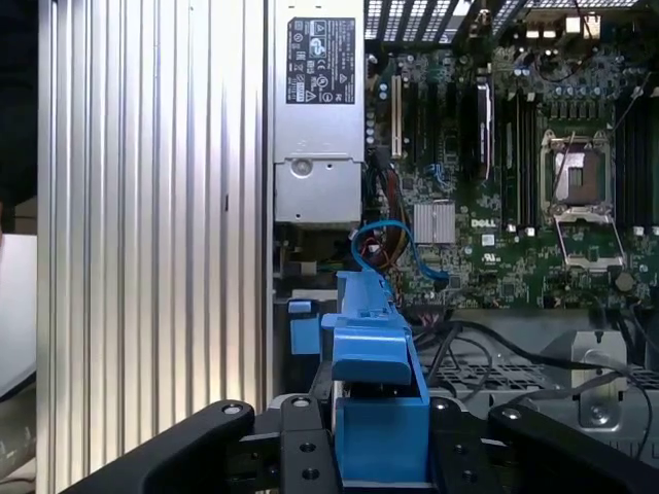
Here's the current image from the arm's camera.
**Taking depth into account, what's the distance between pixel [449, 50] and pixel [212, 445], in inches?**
18.3 inches

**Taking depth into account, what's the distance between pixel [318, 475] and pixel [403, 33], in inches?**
17.4 inches

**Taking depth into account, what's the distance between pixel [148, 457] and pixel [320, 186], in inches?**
9.2 inches

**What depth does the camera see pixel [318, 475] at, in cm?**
8.3 centimeters

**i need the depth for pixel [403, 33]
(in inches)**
16.5 inches

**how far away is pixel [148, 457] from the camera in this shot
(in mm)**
85 millimeters

